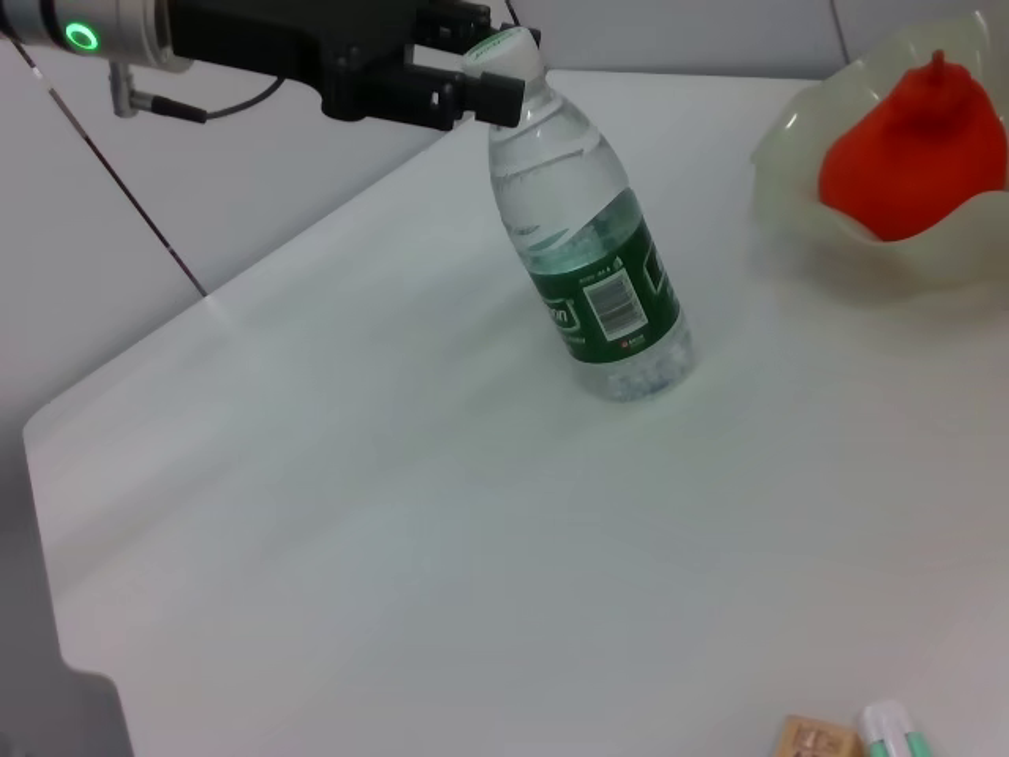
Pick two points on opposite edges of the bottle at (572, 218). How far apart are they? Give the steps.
Real size ≈ 17.8 cm
Edges: (497, 36), (646, 395)
Size in the image = √((646 − 497)² + (395 − 36)²) = 389 px
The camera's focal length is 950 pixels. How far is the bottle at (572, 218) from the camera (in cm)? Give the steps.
Depth = focal length × real size ÷ size in the image = 950 × 17.8 ÷ 389 = 43.5 cm
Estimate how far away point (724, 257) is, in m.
0.543
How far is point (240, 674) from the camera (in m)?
0.439
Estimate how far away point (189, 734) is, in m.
0.423
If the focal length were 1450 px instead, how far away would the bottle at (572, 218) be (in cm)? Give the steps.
Depth = focal length × real size ÷ size in the image = 1450 × 17.8 ÷ 389 = 66.3 cm
